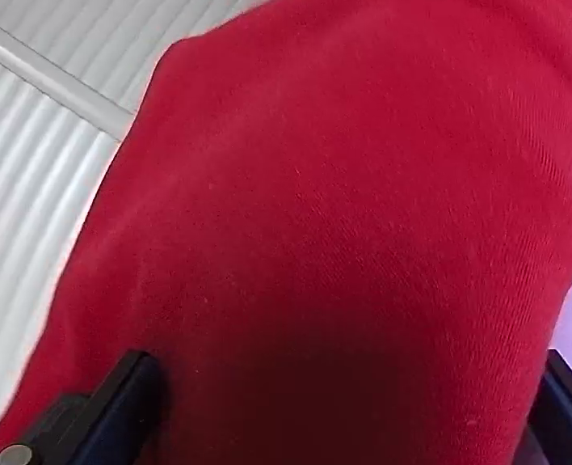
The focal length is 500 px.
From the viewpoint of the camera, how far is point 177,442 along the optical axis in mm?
98

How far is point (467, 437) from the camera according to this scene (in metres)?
0.078

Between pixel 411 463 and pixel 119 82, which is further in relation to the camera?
pixel 119 82

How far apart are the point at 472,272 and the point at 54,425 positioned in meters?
0.083

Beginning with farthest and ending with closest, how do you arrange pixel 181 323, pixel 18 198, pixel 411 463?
pixel 18 198, pixel 181 323, pixel 411 463

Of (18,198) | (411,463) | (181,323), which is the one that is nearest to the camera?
(411,463)

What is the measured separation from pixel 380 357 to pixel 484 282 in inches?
0.89

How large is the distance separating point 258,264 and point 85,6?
2.972ft

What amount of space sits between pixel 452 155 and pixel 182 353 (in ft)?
0.225

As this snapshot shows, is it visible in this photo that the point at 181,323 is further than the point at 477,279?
Yes

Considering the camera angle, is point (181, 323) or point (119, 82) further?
point (119, 82)

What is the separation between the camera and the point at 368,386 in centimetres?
8.3

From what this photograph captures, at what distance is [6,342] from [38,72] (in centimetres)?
46.9

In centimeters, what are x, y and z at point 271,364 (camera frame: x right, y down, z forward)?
(-0.3, 2.4, 9.0)

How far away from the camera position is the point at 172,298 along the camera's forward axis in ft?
0.358

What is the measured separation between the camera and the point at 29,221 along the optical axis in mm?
777

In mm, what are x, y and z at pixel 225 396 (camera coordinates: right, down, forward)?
(-12, 32, 93)

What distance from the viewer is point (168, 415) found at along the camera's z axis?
0.102 meters

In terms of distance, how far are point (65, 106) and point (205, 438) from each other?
845 millimetres

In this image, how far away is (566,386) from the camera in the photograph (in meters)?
0.085

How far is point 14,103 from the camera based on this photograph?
29.86 inches

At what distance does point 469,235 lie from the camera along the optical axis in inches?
3.35

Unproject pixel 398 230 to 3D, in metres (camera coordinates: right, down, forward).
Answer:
(0.020, 0.000, 0.086)
